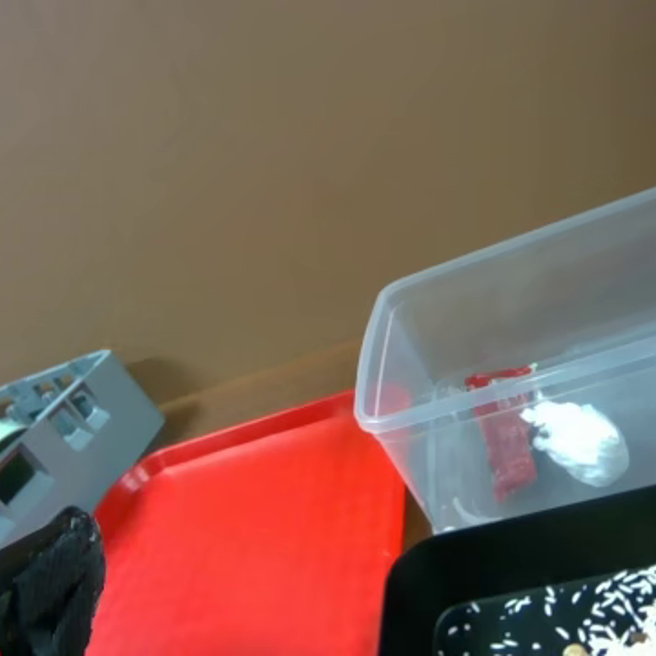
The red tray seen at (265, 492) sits 18.0 inches from the camera.
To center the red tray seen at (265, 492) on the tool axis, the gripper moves 3.8 inches to the left and 9.3 inches down.
